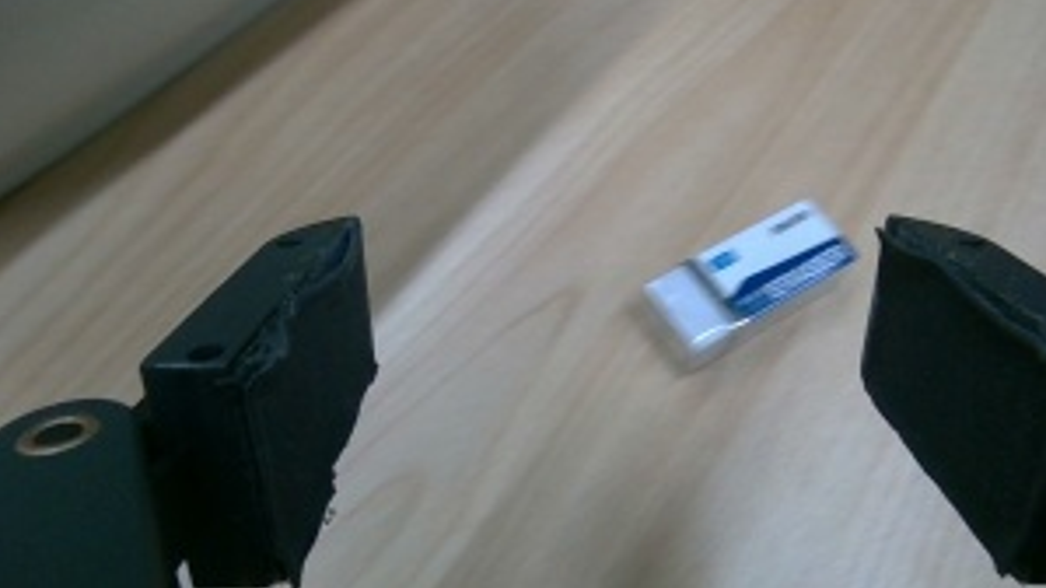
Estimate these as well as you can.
Input: Along the viewing direction, how far away is the eraser at <785, 257>? (Unit: m) Round it. Answer in JSON.
Output: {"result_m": 0.15}
